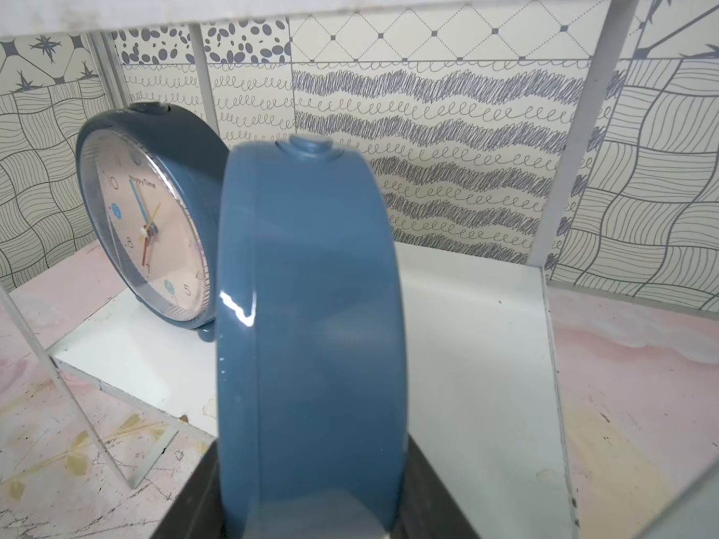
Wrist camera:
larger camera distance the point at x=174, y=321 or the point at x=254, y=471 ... point at x=174, y=321
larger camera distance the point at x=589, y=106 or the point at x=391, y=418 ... point at x=589, y=106
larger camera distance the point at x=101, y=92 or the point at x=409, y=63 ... point at x=101, y=92
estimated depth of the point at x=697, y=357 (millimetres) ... 447
